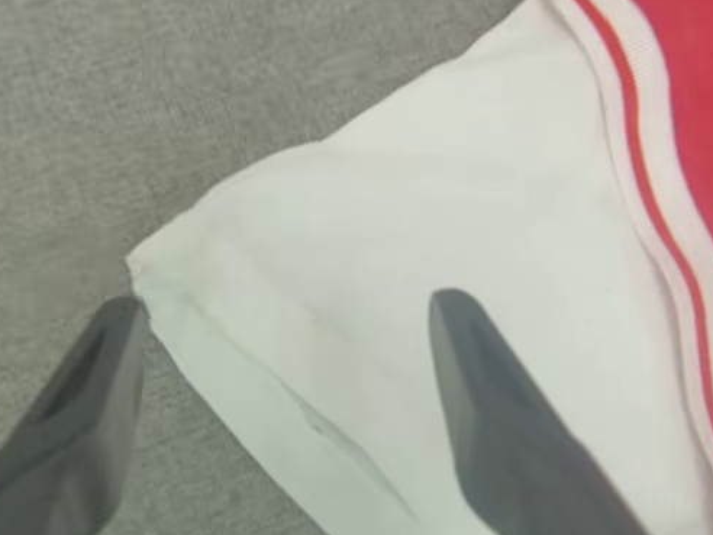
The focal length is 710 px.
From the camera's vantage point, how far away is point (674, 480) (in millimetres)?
167

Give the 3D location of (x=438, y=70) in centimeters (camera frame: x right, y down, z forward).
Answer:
(2.0, -5.0, 18.0)

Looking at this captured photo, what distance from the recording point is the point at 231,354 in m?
0.162

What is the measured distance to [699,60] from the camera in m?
0.173

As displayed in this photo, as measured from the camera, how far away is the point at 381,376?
0.539ft

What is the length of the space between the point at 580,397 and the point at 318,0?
4.72 inches

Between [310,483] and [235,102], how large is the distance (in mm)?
94

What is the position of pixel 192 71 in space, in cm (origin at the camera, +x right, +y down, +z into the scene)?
(-4.1, -4.9, 17.4)

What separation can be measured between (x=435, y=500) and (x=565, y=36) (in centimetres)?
11.8

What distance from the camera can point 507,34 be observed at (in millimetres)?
184

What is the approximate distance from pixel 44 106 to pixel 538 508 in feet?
0.485

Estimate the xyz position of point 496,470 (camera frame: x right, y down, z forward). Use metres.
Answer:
(0.016, 0.023, 0.081)

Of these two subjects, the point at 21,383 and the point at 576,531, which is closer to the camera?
the point at 576,531

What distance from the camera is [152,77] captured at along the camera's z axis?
6.80 inches

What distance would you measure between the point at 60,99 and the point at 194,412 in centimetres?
8.3

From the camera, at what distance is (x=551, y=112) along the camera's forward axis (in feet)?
0.579

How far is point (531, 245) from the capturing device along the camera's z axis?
0.585 ft

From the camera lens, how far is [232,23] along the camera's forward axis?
0.178 metres

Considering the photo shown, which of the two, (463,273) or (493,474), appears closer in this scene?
(493,474)

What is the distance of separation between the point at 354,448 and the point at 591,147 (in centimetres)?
9.4

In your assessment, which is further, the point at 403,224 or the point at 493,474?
the point at 403,224
